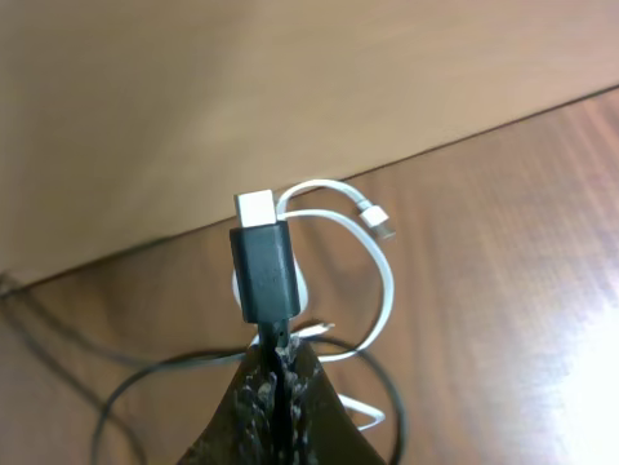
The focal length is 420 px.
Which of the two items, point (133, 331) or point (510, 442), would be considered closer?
point (510, 442)

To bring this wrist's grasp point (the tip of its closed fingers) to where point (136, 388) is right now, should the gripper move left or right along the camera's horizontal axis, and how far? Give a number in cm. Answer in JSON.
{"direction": "left", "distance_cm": 14.5}

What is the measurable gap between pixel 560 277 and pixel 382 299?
12.5 centimetres

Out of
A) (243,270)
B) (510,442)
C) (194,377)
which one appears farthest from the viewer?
(194,377)

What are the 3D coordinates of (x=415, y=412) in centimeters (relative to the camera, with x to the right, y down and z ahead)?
(7.9, 13.5, 32.2)

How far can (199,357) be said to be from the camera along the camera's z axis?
1.155 feet

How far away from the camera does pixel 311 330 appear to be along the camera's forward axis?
1.106ft

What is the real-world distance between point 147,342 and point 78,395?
89 millimetres

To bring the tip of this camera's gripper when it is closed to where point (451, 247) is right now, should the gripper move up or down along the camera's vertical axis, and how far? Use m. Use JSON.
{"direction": "up", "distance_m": 0.023}

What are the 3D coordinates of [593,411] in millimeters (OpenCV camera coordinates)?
(194, 123, 305)

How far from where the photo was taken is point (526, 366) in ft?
1.029

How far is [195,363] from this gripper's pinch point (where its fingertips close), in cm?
28.3

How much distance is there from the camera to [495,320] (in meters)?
0.319

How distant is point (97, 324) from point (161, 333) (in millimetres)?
67

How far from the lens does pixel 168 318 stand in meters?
0.359

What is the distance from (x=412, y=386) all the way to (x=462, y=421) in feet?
0.136

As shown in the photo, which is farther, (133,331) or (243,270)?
(133,331)

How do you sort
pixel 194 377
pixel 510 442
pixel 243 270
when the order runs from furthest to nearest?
pixel 194 377 > pixel 510 442 > pixel 243 270

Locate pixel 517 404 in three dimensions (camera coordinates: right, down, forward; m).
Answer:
(0.147, 0.123, 0.313)

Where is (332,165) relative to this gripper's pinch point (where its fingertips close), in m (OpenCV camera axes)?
(0.025, -0.082, 0.209)

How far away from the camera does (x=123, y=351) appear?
0.364 m

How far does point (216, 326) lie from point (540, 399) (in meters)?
0.249

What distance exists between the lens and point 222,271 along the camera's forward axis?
355mm

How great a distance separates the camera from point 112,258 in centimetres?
36.8

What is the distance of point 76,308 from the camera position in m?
0.374

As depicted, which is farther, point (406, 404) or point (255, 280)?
point (406, 404)

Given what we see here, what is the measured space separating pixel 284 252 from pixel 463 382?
0.910 ft
